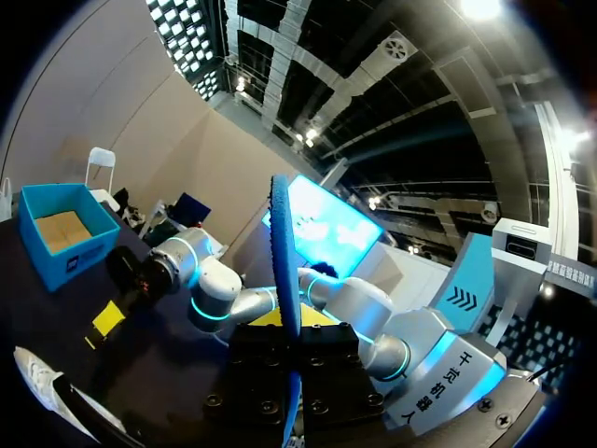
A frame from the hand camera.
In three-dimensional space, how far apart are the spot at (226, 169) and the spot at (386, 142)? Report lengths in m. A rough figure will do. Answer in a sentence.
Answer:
The spot at (386, 142) lies at a distance from the spot at (226, 169) of about 5.0 meters.
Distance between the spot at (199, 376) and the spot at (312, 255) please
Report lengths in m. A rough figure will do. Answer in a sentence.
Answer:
The estimated distance from the spot at (312, 255) to the spot at (199, 376) is 1.5 meters.
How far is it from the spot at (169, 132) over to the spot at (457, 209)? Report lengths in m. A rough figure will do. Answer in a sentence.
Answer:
The distance from the spot at (169, 132) to the spot at (457, 209) is 7.6 meters.
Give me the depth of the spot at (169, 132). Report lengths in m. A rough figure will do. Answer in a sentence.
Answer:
The z-distance from the camera to the spot at (169, 132) is 1.9 meters.
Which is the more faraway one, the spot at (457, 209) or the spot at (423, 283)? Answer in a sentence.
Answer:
Comparing the spot at (457, 209) with the spot at (423, 283), the object at greater depth is the spot at (457, 209).
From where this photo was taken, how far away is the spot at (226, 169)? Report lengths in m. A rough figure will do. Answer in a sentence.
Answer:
The spot at (226, 169) sits 2.2 meters from the camera.
